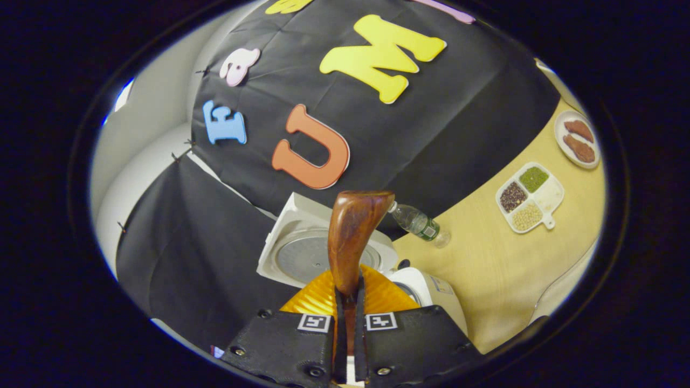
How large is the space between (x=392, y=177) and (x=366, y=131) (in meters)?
0.187

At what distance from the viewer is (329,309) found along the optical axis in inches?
3.07

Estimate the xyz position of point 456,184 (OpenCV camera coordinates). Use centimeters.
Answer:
(35.1, -4.9, 47.0)

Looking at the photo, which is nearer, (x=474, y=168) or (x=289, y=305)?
(x=289, y=305)

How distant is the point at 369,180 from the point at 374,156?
0.097 metres

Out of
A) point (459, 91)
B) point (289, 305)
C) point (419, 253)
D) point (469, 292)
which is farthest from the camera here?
point (419, 253)

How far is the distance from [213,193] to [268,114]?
1.736ft

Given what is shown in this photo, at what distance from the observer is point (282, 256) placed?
273 mm

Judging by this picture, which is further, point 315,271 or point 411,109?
point 411,109

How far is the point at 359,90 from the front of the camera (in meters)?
0.425

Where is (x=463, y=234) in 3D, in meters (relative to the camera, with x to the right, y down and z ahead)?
(0.332, 0.117, 0.398)

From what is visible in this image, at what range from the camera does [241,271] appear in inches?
26.87

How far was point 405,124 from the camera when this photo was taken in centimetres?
43.8

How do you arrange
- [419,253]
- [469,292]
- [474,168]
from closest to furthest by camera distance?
[469,292]
[474,168]
[419,253]

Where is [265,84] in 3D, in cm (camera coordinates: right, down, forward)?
(-30.9, -49.0, 47.2)

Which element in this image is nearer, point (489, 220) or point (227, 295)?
point (489, 220)

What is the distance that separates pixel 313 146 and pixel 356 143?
16.1cm

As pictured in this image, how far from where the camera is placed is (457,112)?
0.357 metres

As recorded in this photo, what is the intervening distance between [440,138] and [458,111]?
4.52 inches

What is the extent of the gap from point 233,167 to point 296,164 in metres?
0.387

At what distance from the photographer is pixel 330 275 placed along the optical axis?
119mm

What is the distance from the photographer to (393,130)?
464 millimetres

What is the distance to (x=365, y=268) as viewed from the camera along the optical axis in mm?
126
